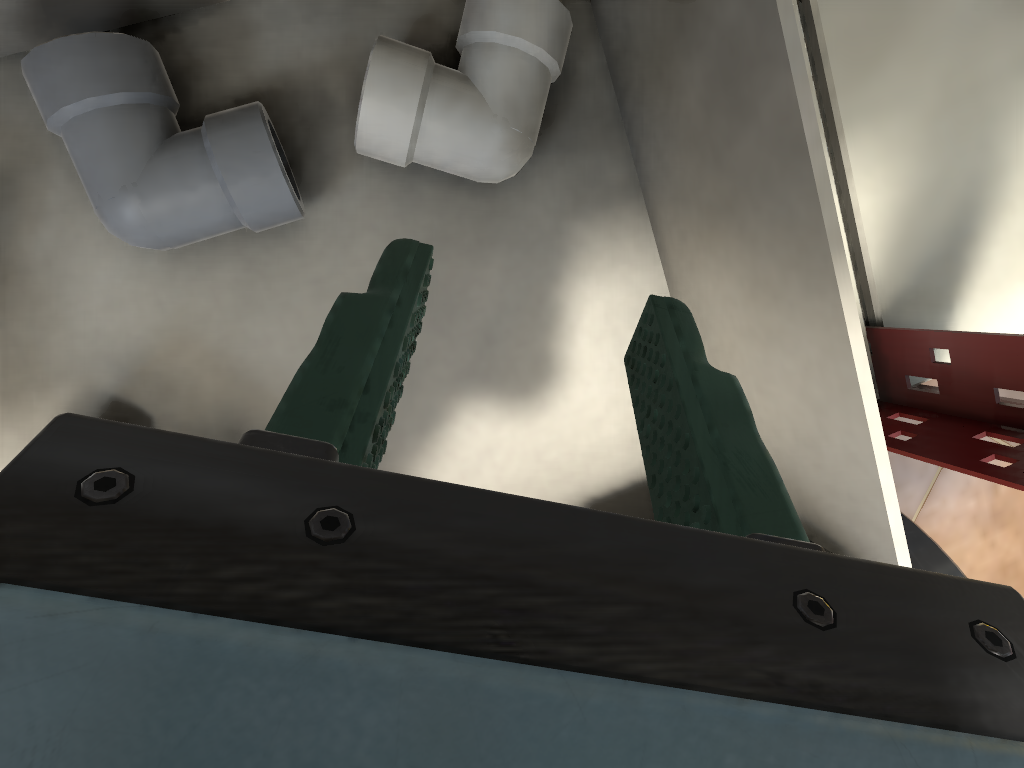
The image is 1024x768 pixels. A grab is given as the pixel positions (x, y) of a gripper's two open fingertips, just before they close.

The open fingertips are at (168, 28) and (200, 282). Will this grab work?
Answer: Yes

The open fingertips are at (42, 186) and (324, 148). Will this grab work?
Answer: Yes

